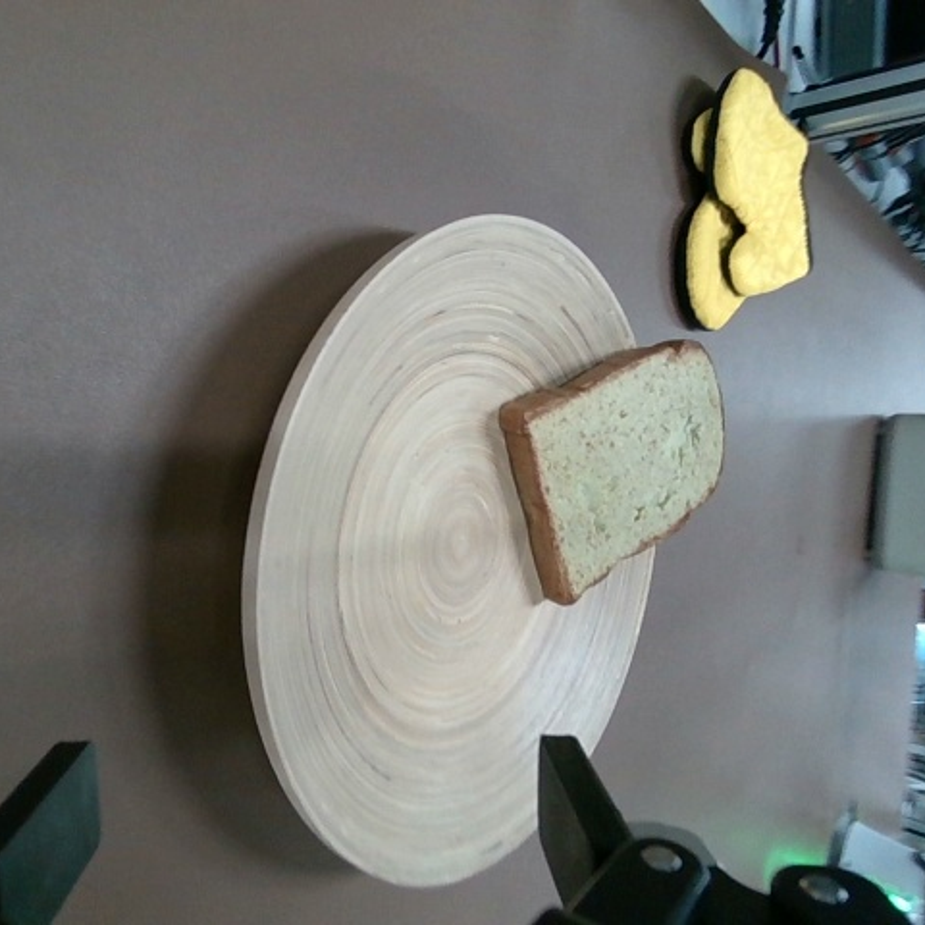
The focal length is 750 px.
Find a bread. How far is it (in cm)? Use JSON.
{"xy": [617, 448], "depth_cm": 40.4}
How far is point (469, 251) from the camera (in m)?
0.316
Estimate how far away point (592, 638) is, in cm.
43.7
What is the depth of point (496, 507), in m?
0.388
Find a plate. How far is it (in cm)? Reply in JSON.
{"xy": [411, 660], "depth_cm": 34.6}
